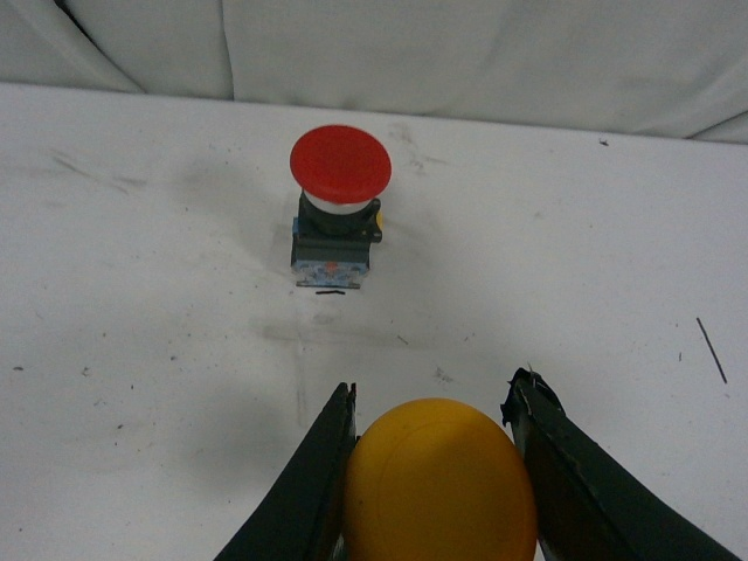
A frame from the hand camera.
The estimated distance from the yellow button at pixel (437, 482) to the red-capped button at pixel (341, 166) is 12.5 cm.
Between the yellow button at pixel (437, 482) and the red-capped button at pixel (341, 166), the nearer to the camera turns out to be the yellow button.
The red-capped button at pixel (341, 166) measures 3.7 cm across.
